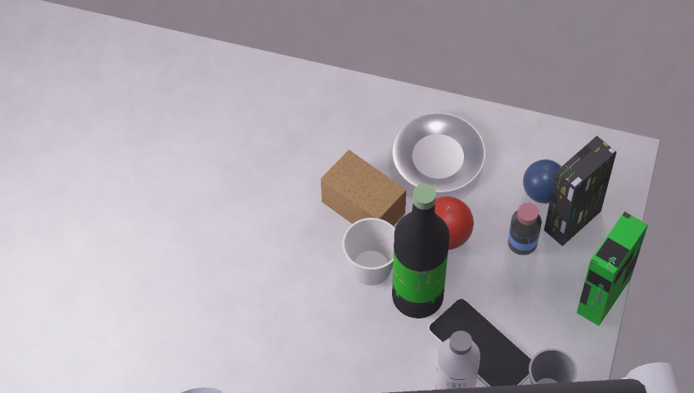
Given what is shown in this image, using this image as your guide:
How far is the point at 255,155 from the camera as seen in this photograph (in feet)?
8.242

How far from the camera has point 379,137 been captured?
8.289 feet

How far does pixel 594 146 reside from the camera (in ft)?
7.580

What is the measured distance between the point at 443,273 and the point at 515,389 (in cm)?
51.9

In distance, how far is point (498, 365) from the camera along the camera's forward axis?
232.6cm

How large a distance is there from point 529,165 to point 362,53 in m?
1.232

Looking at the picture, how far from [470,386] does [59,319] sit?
0.608 meters

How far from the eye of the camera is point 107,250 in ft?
7.978

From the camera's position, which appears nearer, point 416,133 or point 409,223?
point 409,223

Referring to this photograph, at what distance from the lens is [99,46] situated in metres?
2.616

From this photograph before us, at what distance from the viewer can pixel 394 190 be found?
94.36 inches

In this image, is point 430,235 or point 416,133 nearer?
point 430,235

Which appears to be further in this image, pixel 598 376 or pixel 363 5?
pixel 363 5

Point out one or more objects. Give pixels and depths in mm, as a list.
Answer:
- box [362,191]: 2396 mm

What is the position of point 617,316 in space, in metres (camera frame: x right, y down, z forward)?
(0.394, 0.175, 2.371)

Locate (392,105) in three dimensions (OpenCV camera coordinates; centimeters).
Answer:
(7.1, -14.3, 255.5)

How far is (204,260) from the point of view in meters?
2.422

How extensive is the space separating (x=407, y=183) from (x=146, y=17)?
4.478 ft
